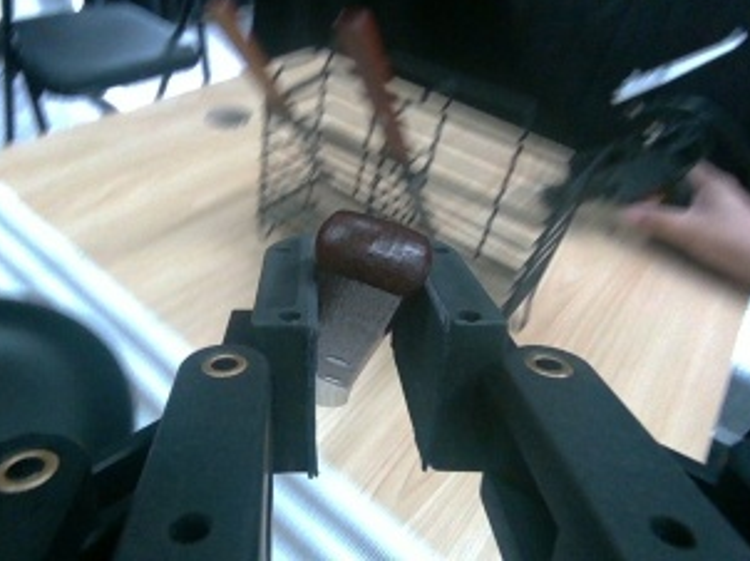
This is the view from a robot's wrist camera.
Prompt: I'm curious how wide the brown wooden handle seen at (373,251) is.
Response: 1.0 centimetres

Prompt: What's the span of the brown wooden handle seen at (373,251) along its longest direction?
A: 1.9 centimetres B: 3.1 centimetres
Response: A

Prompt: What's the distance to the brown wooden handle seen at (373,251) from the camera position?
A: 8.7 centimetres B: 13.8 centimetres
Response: A

